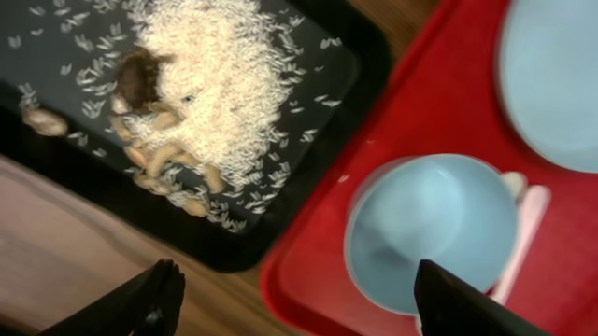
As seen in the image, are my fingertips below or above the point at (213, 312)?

The fingertips appear above the point at (213, 312) in the image.

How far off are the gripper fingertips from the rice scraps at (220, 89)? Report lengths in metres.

It's 0.154 metres.

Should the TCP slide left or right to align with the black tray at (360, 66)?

I'm going with right.

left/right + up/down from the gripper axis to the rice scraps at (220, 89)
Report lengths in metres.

Move 0.054 metres left and 0.030 metres up.

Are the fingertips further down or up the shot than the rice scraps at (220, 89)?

The fingertips are further down in the shot.

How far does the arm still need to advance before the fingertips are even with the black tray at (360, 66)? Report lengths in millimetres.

Still 153 millimetres.

